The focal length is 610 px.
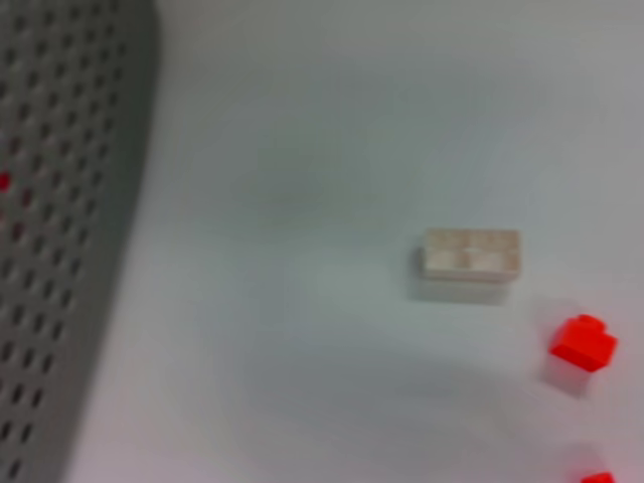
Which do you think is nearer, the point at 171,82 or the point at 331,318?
the point at 331,318

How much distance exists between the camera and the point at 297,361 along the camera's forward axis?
0.697 ft

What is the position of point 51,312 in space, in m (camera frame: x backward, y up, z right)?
(-0.180, -0.020, -0.077)

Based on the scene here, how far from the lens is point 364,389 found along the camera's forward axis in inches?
8.14

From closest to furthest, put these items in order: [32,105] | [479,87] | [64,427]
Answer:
[32,105] → [64,427] → [479,87]

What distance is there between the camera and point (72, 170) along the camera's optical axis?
0.608 ft

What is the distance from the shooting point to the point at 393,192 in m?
0.228

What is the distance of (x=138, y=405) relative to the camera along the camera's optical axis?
0.214m

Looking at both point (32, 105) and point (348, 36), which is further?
point (348, 36)

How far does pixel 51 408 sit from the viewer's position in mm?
188

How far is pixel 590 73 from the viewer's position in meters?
0.234

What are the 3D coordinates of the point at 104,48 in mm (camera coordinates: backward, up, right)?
(-202, 64, -69)

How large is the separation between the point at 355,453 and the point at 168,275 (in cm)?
9.2

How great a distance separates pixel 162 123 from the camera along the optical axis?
0.812 ft

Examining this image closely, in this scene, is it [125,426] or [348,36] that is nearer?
[125,426]

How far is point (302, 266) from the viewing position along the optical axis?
223mm

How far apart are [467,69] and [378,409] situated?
0.438ft

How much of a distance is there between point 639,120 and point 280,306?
147 mm

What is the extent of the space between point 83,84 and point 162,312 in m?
0.083

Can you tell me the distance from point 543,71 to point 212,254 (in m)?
0.144

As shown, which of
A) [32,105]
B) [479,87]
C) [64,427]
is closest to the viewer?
[32,105]

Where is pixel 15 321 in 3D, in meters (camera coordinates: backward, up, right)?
(-0.165, -0.020, -0.080)
